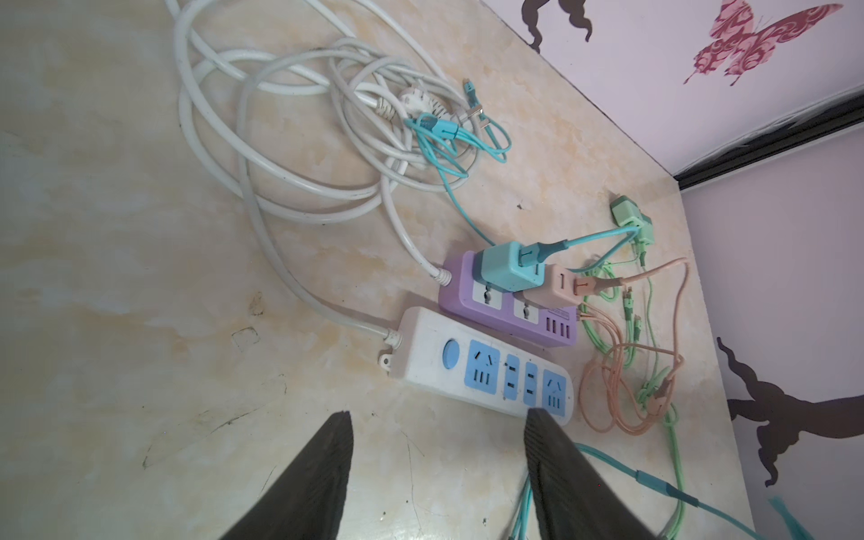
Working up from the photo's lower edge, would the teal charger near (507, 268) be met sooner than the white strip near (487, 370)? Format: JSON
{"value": "no"}
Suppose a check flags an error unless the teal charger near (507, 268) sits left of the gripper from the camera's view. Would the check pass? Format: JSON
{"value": "no"}
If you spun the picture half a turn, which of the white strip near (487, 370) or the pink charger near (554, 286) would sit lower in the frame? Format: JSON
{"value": "the pink charger"}
